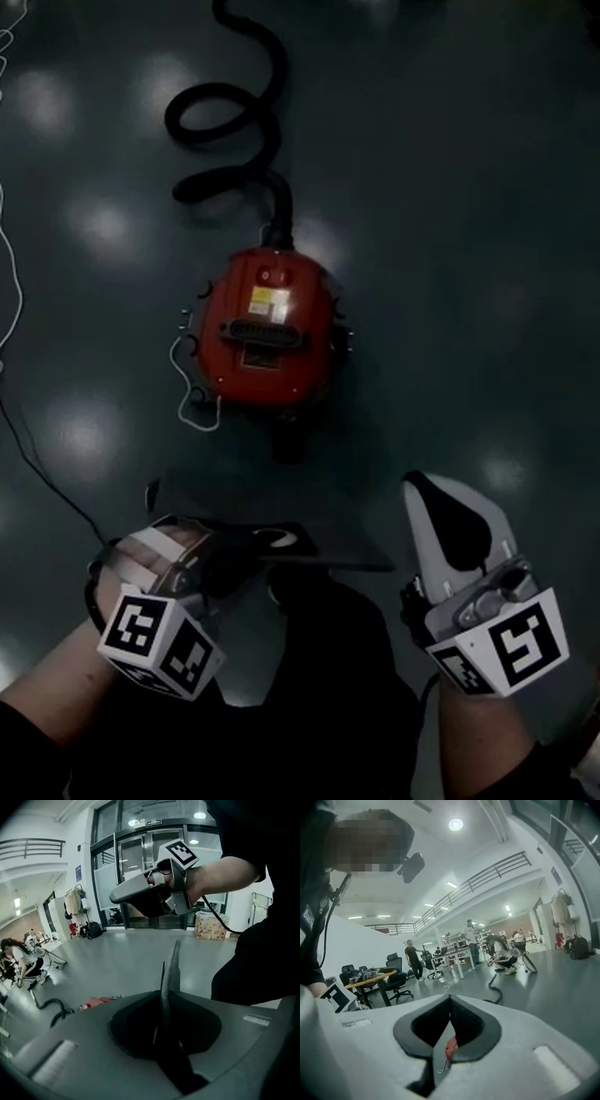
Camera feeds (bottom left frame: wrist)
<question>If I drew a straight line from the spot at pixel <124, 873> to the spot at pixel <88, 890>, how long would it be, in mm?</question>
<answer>1176mm</answer>
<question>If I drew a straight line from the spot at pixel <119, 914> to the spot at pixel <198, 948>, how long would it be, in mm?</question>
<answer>2318mm</answer>
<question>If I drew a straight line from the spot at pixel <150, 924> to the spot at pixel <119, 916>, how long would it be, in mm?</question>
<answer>1015mm</answer>
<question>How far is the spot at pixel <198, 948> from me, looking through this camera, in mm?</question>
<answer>I'd say 1335mm.</answer>
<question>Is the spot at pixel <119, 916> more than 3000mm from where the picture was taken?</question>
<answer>no</answer>
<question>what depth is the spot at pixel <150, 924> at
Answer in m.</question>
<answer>It's roughly 2.285m from the lens.</answer>
